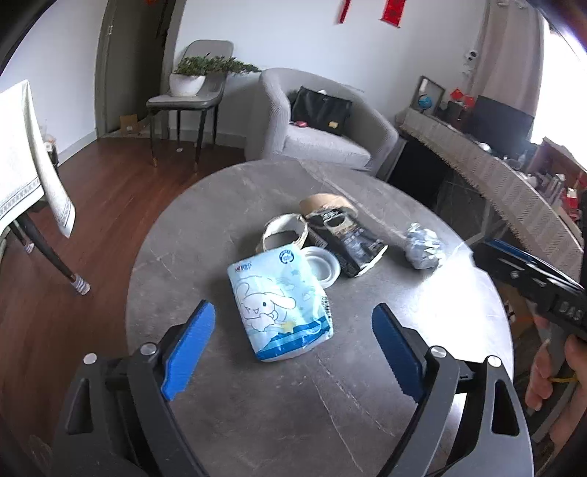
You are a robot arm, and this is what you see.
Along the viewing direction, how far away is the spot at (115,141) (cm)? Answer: about 136.0 cm
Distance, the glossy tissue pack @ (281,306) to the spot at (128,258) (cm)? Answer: about 84.1 cm
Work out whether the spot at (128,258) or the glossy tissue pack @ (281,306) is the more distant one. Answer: the spot at (128,258)
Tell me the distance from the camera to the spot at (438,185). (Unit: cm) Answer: about 142.8 cm
